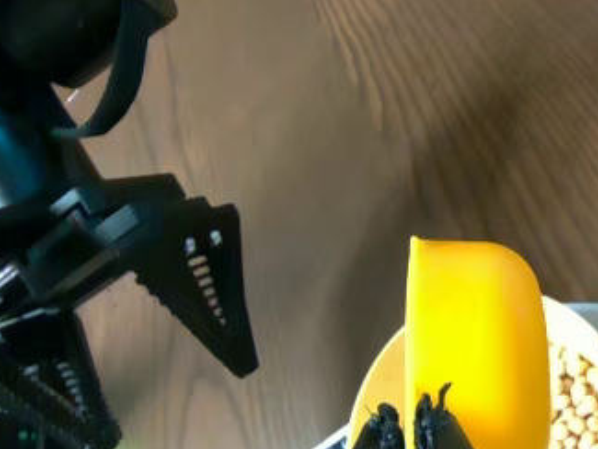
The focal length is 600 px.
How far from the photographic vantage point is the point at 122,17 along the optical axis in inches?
10.38

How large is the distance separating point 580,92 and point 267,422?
0.289 m

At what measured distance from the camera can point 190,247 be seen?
10.26 inches

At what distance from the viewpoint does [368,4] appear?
1.742 ft

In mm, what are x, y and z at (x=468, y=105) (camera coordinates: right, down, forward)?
(116, -81, 398)

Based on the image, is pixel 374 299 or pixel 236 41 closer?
pixel 374 299

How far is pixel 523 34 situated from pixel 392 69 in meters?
0.110

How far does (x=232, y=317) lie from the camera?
278 mm

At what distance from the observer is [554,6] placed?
1.256 ft

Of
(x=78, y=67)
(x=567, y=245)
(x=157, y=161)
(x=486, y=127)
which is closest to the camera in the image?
(x=78, y=67)

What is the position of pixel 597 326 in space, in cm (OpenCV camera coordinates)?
(12.6, 4.3, 23.5)

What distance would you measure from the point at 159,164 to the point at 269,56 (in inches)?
6.53

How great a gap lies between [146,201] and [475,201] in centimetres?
20.0

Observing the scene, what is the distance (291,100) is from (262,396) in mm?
265

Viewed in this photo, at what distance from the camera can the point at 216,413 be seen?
0.437 meters

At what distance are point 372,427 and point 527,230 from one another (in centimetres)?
26.5

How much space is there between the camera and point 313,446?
36.4 cm

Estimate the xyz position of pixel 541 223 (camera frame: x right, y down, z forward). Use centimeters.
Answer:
(13.7, -0.1, 32.0)

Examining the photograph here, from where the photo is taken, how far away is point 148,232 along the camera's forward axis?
0.247 metres

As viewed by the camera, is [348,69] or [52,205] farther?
[348,69]

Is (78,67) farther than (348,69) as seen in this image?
No

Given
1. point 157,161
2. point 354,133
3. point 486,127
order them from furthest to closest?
1. point 157,161
2. point 354,133
3. point 486,127

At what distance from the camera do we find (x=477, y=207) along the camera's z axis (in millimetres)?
355
